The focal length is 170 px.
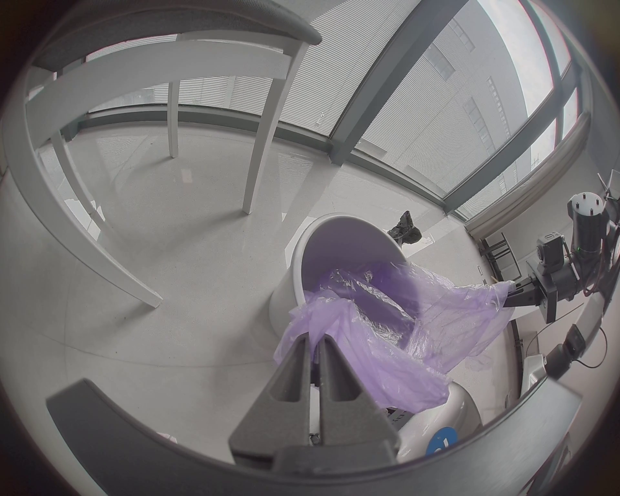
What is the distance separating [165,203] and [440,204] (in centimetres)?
202.1

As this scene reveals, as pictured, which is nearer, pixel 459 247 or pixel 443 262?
pixel 443 262

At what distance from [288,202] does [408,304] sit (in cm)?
46.9

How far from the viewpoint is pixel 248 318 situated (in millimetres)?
339

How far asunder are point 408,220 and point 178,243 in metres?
0.710

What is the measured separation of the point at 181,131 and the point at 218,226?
1.777ft

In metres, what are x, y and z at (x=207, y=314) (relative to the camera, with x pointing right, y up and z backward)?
(-0.218, -0.138, -0.304)

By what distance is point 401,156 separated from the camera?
38.13 inches

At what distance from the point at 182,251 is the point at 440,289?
1.713 feet

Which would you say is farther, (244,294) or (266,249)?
(266,249)

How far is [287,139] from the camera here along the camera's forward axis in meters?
0.748

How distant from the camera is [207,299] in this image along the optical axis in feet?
1.046

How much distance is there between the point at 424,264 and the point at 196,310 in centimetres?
95.8

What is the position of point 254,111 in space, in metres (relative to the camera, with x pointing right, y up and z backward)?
(-0.271, 0.669, -0.641)

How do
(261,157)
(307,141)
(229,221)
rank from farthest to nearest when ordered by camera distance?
(307,141) > (229,221) > (261,157)

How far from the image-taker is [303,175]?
2.178ft

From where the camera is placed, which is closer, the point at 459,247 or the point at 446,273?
the point at 446,273

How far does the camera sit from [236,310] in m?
0.336

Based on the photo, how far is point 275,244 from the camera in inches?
18.05

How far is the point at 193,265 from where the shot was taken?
1.105 ft

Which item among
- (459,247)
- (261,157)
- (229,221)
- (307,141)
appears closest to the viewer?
(261,157)

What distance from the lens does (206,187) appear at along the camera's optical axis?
444 millimetres

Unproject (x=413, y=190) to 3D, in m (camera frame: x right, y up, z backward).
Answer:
(0.847, 0.483, -1.202)
